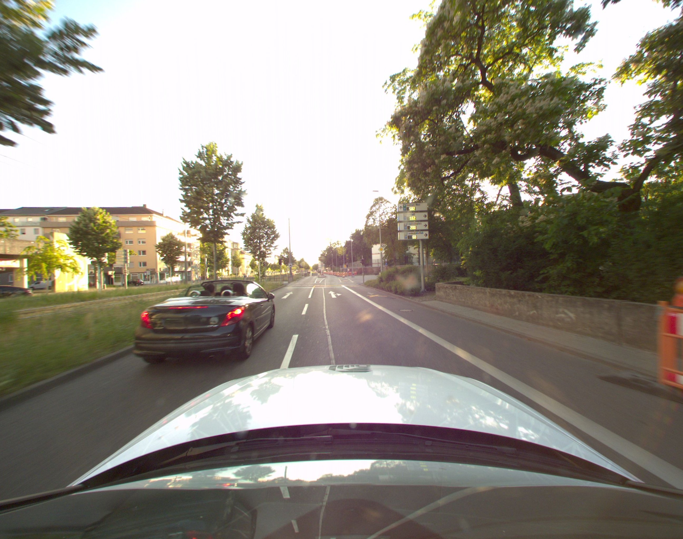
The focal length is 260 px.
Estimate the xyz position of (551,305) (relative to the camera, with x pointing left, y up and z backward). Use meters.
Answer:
(-4.77, -0.87, -5.92)

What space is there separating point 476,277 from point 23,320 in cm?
1420

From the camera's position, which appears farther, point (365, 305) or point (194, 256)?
point (194, 256)

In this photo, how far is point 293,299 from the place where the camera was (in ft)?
47.1

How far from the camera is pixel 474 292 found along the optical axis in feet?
29.1

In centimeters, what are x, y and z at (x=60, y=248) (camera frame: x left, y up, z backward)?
(3415, 225, -3051)

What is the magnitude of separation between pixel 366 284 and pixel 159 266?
203 ft

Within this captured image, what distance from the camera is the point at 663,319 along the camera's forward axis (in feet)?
10.0

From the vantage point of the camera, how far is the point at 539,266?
26.7ft

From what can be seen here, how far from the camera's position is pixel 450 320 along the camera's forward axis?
25.3 ft

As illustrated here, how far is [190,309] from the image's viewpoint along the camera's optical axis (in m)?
3.89

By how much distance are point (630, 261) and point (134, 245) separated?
80.0 m

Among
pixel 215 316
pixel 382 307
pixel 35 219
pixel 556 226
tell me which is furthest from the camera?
pixel 35 219

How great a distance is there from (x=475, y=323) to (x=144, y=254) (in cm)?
7559

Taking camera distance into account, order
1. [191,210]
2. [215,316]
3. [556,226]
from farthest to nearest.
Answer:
[191,210] → [556,226] → [215,316]

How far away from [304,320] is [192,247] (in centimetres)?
8323

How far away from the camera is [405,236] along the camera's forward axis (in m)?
15.4

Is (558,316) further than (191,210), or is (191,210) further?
(191,210)

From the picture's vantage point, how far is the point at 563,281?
7.50 meters

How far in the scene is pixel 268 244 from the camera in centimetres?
2312

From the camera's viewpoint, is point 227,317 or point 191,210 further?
point 191,210

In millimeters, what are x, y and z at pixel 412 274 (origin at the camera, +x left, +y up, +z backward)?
(-4547, -416, -17515)

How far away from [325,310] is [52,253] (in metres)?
38.5
